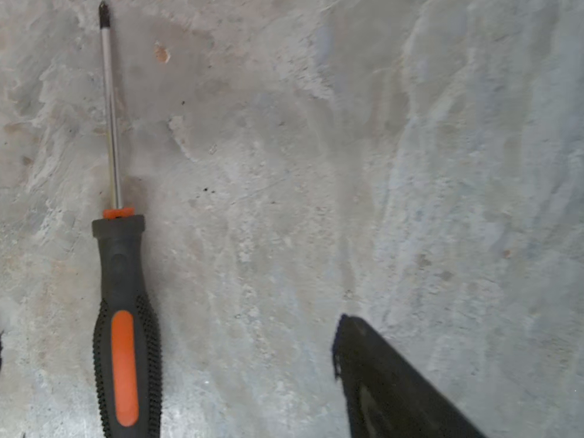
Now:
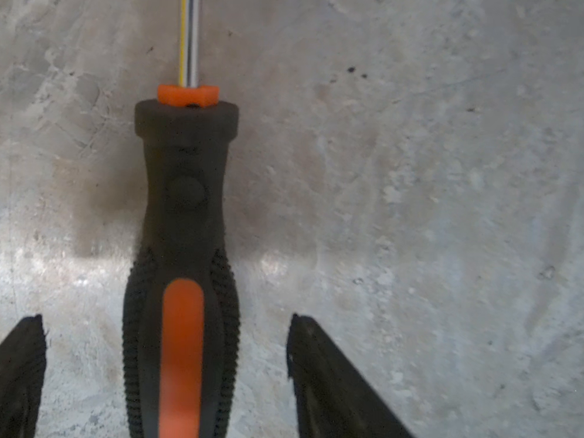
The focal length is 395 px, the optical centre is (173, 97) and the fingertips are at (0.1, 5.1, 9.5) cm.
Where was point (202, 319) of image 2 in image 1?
[133, 333]
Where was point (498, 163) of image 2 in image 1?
[297, 230]
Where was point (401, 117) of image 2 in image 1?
[238, 211]
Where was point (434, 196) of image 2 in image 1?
[268, 255]
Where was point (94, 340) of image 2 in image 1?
[80, 384]
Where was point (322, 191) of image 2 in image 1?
[204, 260]
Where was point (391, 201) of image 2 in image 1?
[245, 261]
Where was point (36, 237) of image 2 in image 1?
[42, 313]
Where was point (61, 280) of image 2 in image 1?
[57, 340]
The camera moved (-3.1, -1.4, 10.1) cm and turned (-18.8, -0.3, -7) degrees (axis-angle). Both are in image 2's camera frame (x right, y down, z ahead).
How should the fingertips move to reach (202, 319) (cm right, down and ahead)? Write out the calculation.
Same point in image 1: (133, 333)
Lens distortion: small
Corrected for the turn = (133, 333) rotated by (18.8, 0.3, 7) degrees = (122, 176)
Disparity in y = 176 − 319 = -143 px
Pixels from centre = 176 − 97 = 79 px
Depth = (focal length × move down − pixels from centre × move ahead) / disparity = (395 × (-1.4) − 79 × 10.1) / (-143) = (-553 − 797.9) / (-143) = -1350.9 / (-143) = 9.4 cm
Right of the camera ≈ 0.7 cm
Down from the camera ≈ 5.0 cm
From the fingertips = (right, down, depth) − fingertips = (0.7, 5.0, 9.4) − (0.1, 5.1, 9.5) = (0.6, -0.1, -0.1) cm
Between the fingers? yes
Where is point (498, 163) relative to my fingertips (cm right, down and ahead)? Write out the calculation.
Same point in image 1: (297, 230)
Lens distortion: small
Corrected for the turn = (297, 230) rotated by (18.8, 0.3, 7) degrees = (284, 109)
Disparity in x = 284 − 498 = -214 px
Pixels from centre = 284 − 173 = 111 px
Depth = (focal length × move right − pixels from centre × move ahead) / disparity = (395 × (-3.1) − 111 × 10.1) / (-214) = (-1224.5 − 1121.1) / (-214) = -2345.6 / (-214) = 11.0 cm
Right of the camera = (x − centre x) × depth / focal length = (498 − 173) × 11.0 / 395 = 9.1 cm
Down from the camera = (y − centre y) × depth / focal length = (163 − 97) × 11.0 / 395 = 1.8 cm
From the fingertips = (right, down, depth) − fingertips = (9.1, 1.8, 11.0) − (0.1, 5.1, 9.5) = (9.0, -3.3, 1.5) cm
Between the fingers? no
